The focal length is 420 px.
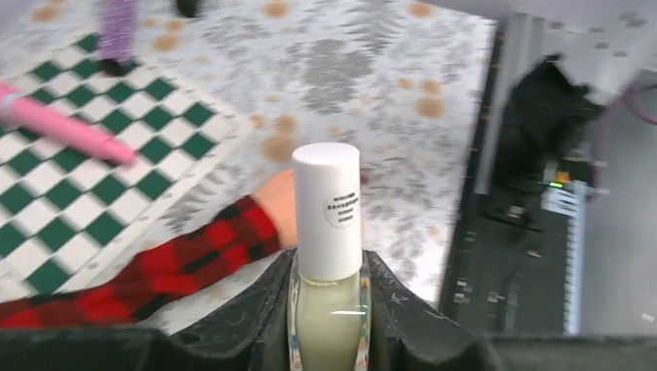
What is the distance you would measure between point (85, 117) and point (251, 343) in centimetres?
59.5

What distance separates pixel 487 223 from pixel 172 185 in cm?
38.4

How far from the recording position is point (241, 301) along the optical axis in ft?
0.317

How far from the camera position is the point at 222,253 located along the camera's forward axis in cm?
42.0

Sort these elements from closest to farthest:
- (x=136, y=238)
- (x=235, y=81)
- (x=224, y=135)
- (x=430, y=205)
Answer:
(x=136, y=238) < (x=430, y=205) < (x=224, y=135) < (x=235, y=81)

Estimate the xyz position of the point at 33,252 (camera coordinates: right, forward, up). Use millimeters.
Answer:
(-324, 464, -74)

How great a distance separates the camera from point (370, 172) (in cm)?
53.8

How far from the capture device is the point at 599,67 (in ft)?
1.302

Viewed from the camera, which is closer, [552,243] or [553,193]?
[552,243]

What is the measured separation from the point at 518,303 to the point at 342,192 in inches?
16.88

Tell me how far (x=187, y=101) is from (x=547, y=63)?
1.464 feet

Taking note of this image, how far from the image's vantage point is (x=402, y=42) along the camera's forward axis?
671 millimetres

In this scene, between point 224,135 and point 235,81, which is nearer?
point 224,135

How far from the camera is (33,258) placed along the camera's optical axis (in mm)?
460

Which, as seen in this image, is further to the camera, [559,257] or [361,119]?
[361,119]

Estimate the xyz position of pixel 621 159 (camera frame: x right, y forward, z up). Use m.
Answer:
(0.396, 0.561, 0.035)

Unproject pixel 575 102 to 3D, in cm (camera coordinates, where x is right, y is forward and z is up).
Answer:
(24.2, 41.0, 8.1)

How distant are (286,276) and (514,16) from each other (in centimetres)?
74.4

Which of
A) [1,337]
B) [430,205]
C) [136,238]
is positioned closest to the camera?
[1,337]

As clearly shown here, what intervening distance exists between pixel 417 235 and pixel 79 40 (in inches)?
22.53

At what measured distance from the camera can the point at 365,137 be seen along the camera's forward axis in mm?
567

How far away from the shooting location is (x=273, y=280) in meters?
0.114

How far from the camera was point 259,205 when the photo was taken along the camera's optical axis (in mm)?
454
